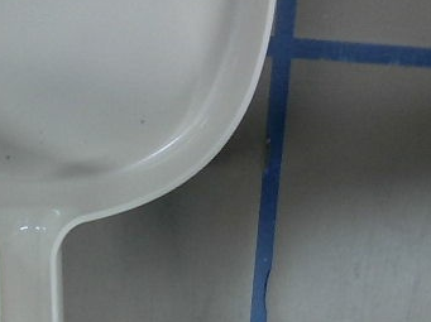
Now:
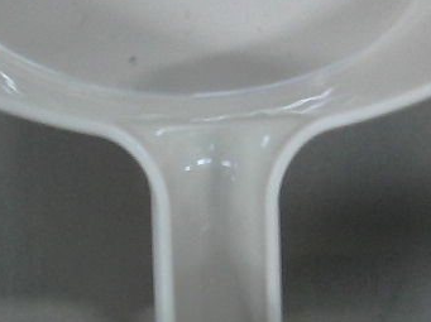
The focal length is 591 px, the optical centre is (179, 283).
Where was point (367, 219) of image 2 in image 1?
[187, 255]
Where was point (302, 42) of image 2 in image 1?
[138, 147]
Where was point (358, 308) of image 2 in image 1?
[184, 313]
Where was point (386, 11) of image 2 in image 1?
[187, 132]
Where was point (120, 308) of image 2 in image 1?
hidden
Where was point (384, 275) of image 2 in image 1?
[200, 292]
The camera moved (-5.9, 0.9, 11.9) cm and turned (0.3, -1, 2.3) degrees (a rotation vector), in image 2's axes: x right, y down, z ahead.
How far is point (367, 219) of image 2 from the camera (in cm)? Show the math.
Same point in image 1: (187, 255)
Lens distortion: small
With the camera's turn undone = (187, 255) rotated by (-0.3, 1, -2.3) degrees = (196, 258)
Parallax in x = 196 - 367 = -171 px
Pixels from centre = 196 - 179 = 17 px
Depth = (focal length * move right - pixels from centre * move ahead) / parallax = (591 * (-5.9) - 17 * 11.9) / (-171) = (-3486.9 - 202.3) / (-171) = -3689.2 / (-171) = 21.6 cm
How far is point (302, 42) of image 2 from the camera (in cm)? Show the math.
Same point in image 1: (138, 147)
Lens distortion: small
With the camera's turn undone = (138, 147) rotated by (-0.3, 1, -2.3) degrees = (143, 152)
Parallax in x = 143 - 302 = -159 px
Pixels from centre = 143 - 179 = -36 px
Depth = (focal length * move right - pixels from centre * move ahead) / parallax = (591 * (-5.9) - (-36) * 11.9) / (-159) = (-3486.9 - (-428.4)) / (-159) = -3058.5 / (-159) = 19.2 cm
